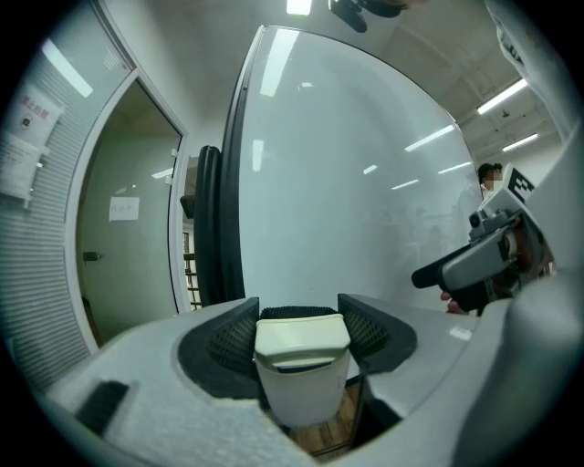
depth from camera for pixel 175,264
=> 1.074 metres.
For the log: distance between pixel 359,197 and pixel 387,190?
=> 0.055 metres.
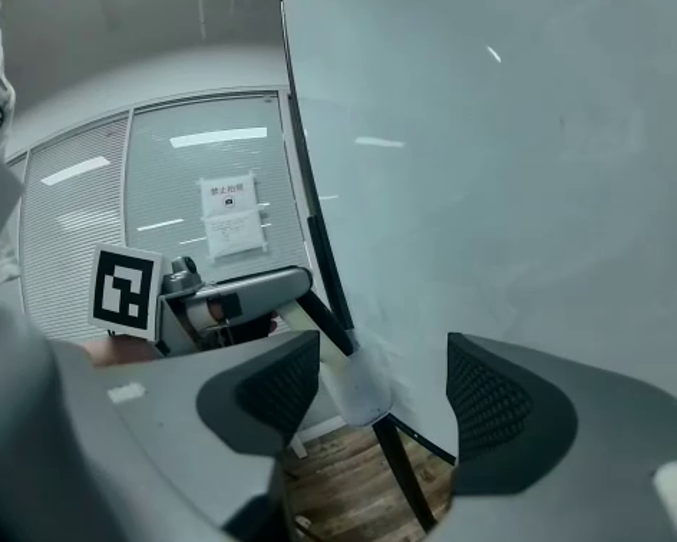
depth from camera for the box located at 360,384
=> 0.232 metres.
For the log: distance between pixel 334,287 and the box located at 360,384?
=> 0.136 metres.
